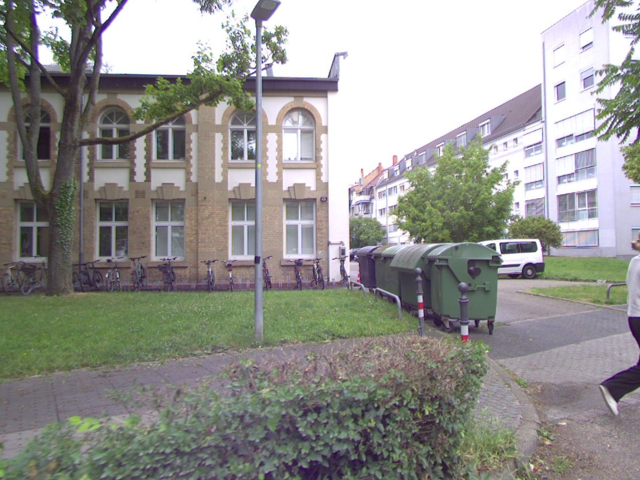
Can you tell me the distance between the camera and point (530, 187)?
4567 centimetres

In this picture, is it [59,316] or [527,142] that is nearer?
[59,316]

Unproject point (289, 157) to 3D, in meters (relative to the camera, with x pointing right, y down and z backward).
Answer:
(-1.22, -3.19, -18.86)

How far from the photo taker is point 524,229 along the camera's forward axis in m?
37.7

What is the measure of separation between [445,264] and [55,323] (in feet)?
21.4

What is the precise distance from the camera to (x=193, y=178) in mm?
17831

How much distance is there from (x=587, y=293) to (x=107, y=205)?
16.5m

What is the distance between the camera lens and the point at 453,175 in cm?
3335

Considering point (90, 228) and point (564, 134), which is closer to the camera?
point (90, 228)

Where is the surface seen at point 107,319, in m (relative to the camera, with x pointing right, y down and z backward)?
(-3.74, 1.35, -8.26)

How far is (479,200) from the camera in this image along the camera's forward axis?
3349 centimetres

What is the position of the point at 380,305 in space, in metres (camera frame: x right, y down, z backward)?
(1.23, 1.28, -9.74)

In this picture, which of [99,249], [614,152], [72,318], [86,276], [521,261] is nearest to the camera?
[72,318]

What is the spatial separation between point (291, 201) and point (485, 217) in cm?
1717

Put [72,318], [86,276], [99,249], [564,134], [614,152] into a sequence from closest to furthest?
[72,318], [86,276], [99,249], [614,152], [564,134]

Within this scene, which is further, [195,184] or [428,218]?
[428,218]

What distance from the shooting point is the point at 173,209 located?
18461 mm

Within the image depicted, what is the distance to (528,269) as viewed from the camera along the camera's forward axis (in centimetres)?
2362

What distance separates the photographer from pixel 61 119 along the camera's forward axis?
1172cm

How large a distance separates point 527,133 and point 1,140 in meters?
42.4

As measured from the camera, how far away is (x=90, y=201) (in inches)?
687

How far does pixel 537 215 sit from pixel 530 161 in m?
5.08

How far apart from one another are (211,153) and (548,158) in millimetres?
34664
